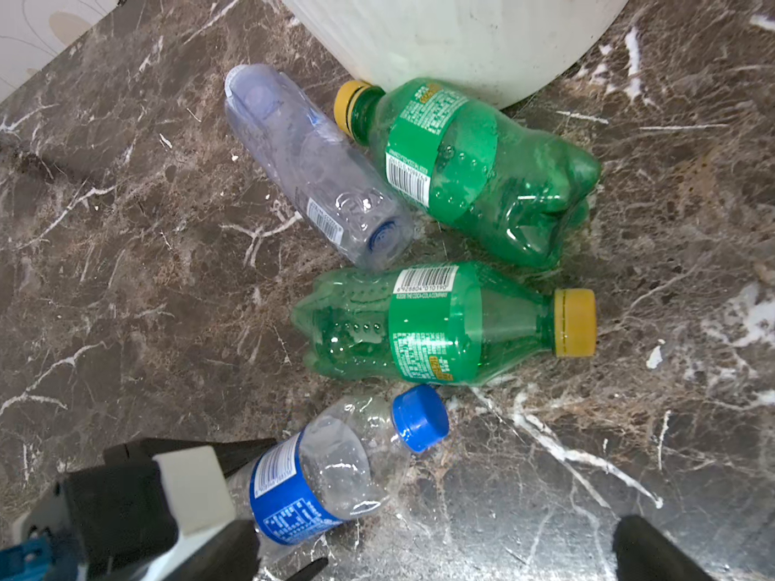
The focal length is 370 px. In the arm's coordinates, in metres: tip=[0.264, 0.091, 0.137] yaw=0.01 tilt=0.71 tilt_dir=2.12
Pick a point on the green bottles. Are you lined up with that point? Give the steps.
Green bottles: at (434, 326)
Where the gripper would land if lowered straight down: (521, 448)
Gap right in the image: about -0.026 m
Gap up in the image: about 0.060 m
Image right, in the arm's axes = (cos(yaw), sin(yaw)) = (cos(0.01), sin(0.01)) = (1.000, 0.010)
Image up, in the arm's axes = (-sin(yaw), cos(yaw)) = (-0.010, 1.000)
Move = gap right * image right + gap up * image up = -0.026 * (1.000, 0.010) + 0.060 * (-0.010, 1.000) = (-0.027, 0.060) m
Target = tip + move = (0.264, 0.091) + (-0.027, 0.060) = (0.237, 0.151) m
Distance to move = sqrt((-0.027)^2 + 0.060^2) = 0.066 m
Lined up (within 0.02 m)? 0.066 >= 0.02, so no
